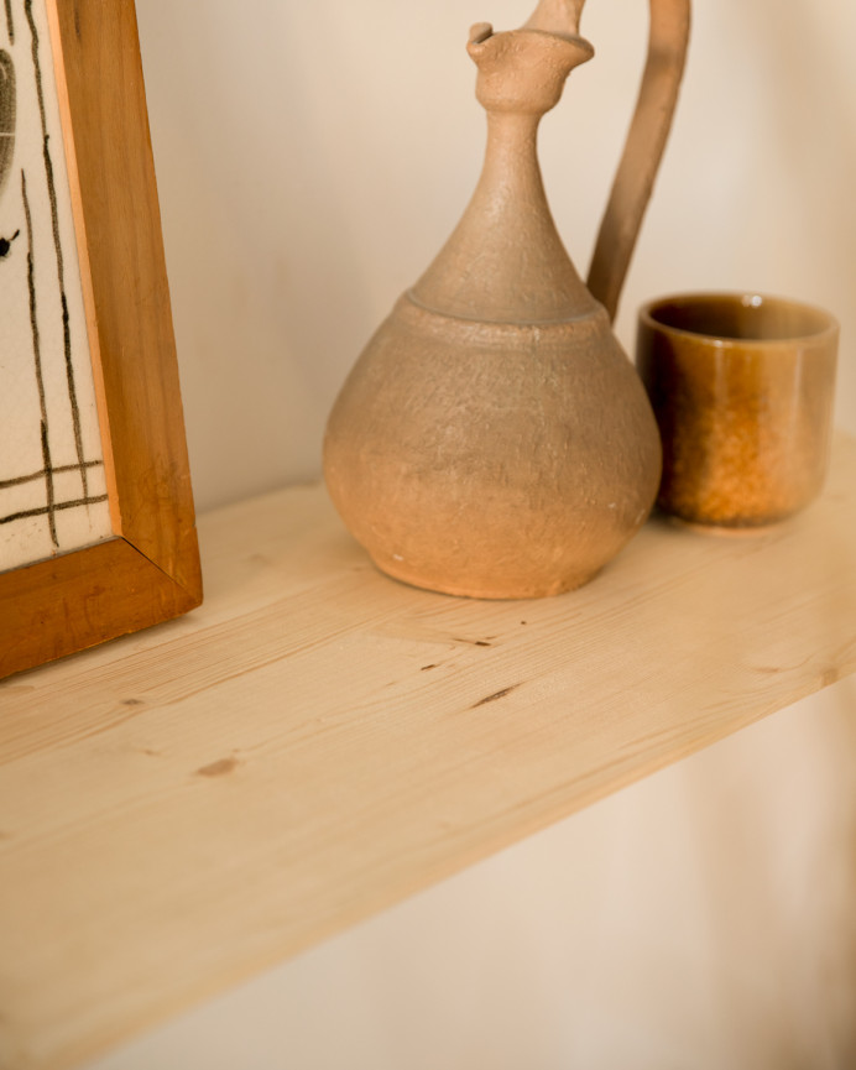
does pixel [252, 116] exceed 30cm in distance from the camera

yes

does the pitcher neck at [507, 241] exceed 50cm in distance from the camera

yes

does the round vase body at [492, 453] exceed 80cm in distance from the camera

no

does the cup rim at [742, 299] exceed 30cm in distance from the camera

yes

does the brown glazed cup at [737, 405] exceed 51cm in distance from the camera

yes

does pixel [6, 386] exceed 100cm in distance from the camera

no

